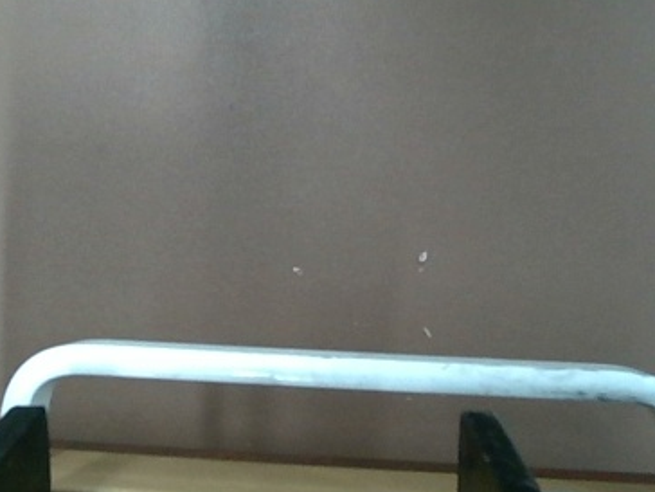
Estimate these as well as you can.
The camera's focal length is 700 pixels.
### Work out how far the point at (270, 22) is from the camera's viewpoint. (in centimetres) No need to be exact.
roughly 30 cm

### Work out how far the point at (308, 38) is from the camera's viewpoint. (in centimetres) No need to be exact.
roughly 30 cm

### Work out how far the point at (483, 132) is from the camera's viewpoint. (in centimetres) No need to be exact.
roughly 30 cm

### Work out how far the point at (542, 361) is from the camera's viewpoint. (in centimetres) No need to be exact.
roughly 31 cm

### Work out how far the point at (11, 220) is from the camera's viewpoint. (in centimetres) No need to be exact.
roughly 31 cm

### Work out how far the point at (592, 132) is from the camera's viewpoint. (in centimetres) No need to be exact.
roughly 30 cm

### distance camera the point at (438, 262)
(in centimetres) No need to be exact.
roughly 30 cm

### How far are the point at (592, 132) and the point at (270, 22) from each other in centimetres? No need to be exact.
roughly 15 cm

